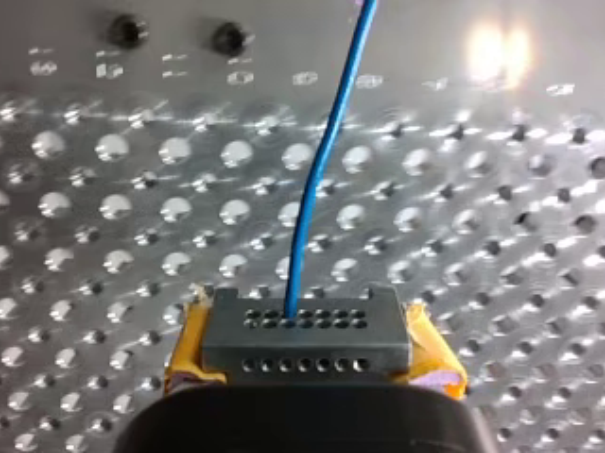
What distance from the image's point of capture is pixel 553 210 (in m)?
0.196

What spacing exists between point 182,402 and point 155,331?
0.137 meters

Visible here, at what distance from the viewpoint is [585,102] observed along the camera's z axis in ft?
0.600

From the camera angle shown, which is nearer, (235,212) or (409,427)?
(409,427)

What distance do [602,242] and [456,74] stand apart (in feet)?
0.264

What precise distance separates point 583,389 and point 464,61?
0.137 meters

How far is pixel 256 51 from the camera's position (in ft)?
0.572

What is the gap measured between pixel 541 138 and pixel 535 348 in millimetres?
80

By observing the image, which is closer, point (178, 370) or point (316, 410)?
point (316, 410)

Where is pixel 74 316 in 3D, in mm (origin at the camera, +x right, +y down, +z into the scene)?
(-82, 33, 205)

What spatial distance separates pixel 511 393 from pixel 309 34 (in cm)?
15.5

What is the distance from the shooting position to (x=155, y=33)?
172 mm

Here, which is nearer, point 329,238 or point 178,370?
point 178,370

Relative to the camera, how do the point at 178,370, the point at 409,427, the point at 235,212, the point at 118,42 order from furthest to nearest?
the point at 235,212
the point at 118,42
the point at 178,370
the point at 409,427

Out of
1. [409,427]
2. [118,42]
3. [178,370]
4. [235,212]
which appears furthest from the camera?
[235,212]

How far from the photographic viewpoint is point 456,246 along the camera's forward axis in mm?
199

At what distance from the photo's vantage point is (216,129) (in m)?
0.182

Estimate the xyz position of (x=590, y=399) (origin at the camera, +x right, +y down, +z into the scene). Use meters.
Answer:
(0.113, 0.068, 0.224)

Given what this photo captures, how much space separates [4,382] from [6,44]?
12.4 centimetres

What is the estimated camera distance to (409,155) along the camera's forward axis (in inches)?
7.38

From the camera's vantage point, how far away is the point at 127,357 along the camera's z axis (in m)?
0.211

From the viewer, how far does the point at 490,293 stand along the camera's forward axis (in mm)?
206

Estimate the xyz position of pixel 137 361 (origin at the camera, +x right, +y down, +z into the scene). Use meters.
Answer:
(-0.062, 0.051, 0.212)
